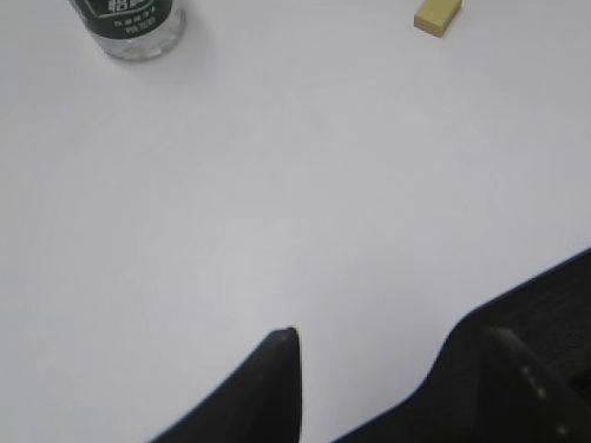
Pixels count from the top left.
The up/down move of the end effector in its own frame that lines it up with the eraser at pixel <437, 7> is 6.7 centimeters up.
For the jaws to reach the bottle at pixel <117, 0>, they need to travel 14.8 centimeters left, 7.2 centimeters up and 24.6 centimeters forward.
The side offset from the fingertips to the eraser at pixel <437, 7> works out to 3.5 centimeters right.
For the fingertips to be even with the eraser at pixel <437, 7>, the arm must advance 31.0 centimeters.
